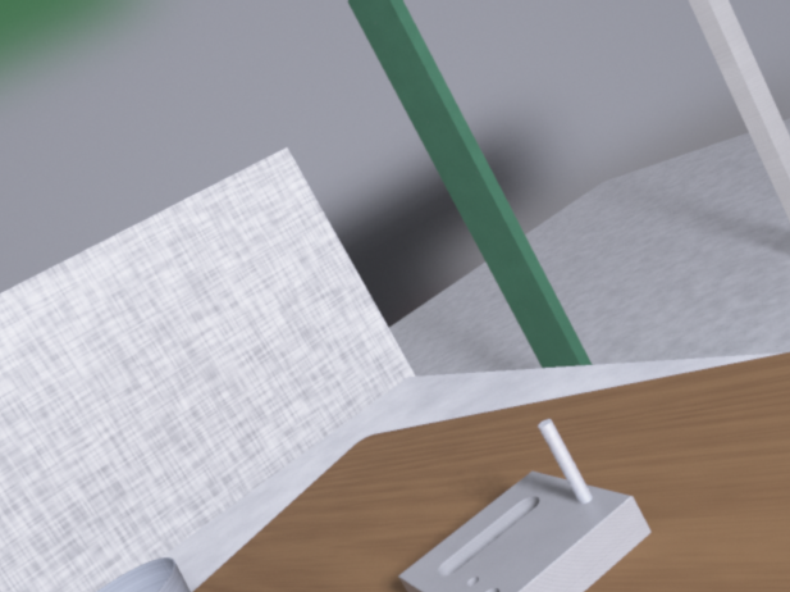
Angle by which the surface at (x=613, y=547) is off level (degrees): 90
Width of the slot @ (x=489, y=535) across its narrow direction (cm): 1.9
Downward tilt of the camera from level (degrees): 8
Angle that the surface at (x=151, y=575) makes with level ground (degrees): 86
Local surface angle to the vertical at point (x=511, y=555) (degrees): 90
